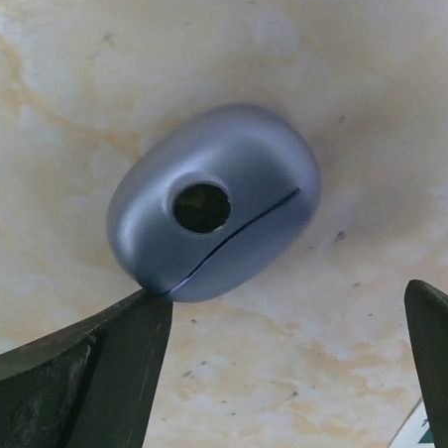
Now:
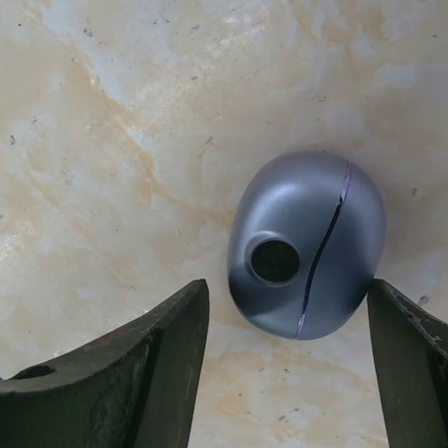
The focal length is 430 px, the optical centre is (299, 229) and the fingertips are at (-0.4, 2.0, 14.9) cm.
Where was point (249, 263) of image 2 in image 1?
[171, 208]
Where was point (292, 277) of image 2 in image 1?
[218, 227]
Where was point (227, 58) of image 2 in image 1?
out of view
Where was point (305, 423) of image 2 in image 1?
[212, 376]
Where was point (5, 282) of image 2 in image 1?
out of view
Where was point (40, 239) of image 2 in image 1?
out of view
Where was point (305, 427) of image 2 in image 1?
[212, 380]
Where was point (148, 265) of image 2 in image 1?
[15, 203]
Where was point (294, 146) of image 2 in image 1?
[218, 57]
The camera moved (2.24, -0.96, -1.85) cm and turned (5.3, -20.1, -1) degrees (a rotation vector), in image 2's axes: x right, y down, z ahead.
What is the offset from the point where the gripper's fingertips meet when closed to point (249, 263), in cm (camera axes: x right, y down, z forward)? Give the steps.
Same point in image 1: (171, 208)
Lens distortion: small
With the camera's turn undone = (171, 208) rotated by (-5.3, 20.1, 1) degrees = (326, 247)
Parallax in x = 326 - 249 = 77 px
Pixels from centre = 326 - 299 = 27 px
Depth = (focal length * move right - pixels from centre * move ahead) / parallax = (430 * 2.24 - 27 * (-1.85)) / 77 = (963.2 - (-49.95)) / 77 = 1013.15 / 77 = 13.2 cm
Right of the camera = (x - centre x) * depth / focal length = (249 - 299) * 13.2 / 430 = -1.5 cm
Down from the camera = (y - centre y) * depth / focal length = (263 - 229) * 13.2 / 430 = 1.0 cm
Offset = (right, down, depth) - fingertips = (-1.5, 1.0, 13.2) - (-0.4, 2.0, 14.9) = (-1.1, -1.0, -1.7) cm
If I closed now, would that point be between the fingertips? no
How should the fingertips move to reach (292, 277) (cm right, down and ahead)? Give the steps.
Same point in image 1: (218, 227)
Lens distortion: small
With the camera's turn undone = (218, 227) rotated by (-5.3, 20.1, 1) degrees = (370, 267)
Parallax in x = 370 - 292 = 78 px
Pixels from centre = 370 - 299 = 71 px
Depth = (focal length * move right - pixels from centre * move ahead) / parallax = (430 * 2.24 - 71 * (-1.85)) / 78 = (963.2 - (-131.35)) / 78 = 1094.55 / 78 = 14.0 cm
Right of the camera = (x - centre x) * depth / focal length = (292 - 299) * 14.0 / 430 = -0.2 cm
Down from the camera = (y - centre y) * depth / focal length = (277 - 229) * 14.0 / 430 = 1.6 cm
Offset = (right, down, depth) - fingertips = (-0.2, 1.6, 14.0) - (-0.4, 2.0, 14.9) = (0.2, -0.4, -0.9) cm
If I closed now, would that point be between the fingertips? yes
